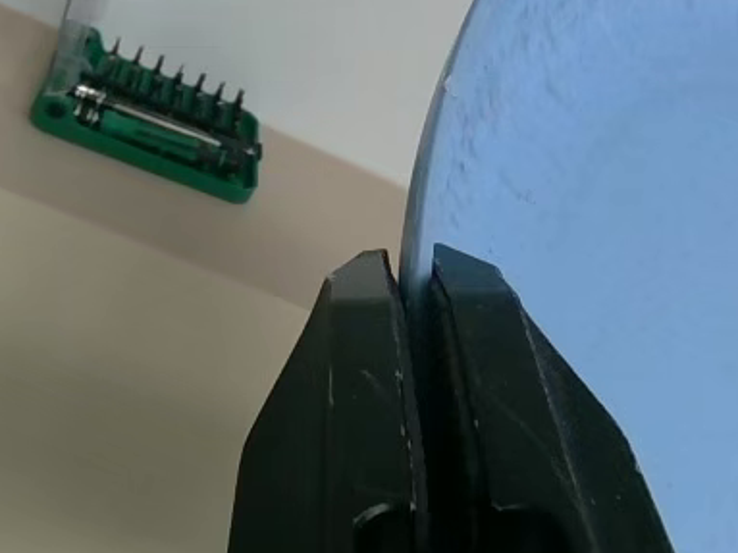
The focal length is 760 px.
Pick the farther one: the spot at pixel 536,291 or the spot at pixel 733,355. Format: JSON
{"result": "spot at pixel 733,355"}

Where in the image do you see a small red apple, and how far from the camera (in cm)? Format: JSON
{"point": null, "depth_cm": null}

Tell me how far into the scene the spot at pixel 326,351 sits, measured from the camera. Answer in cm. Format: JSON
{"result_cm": 7.4}

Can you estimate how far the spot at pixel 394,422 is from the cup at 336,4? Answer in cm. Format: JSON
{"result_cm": null}

